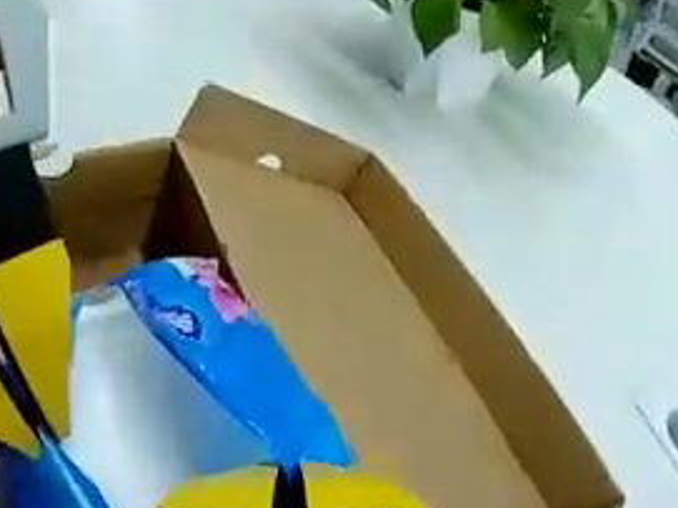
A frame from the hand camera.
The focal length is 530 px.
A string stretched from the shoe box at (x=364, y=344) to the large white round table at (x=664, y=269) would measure 37.6 cm.
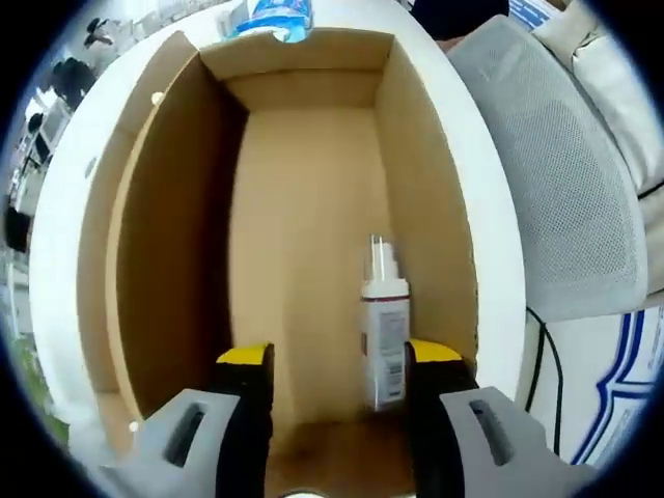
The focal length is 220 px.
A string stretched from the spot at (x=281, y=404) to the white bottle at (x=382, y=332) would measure 9.9 cm.
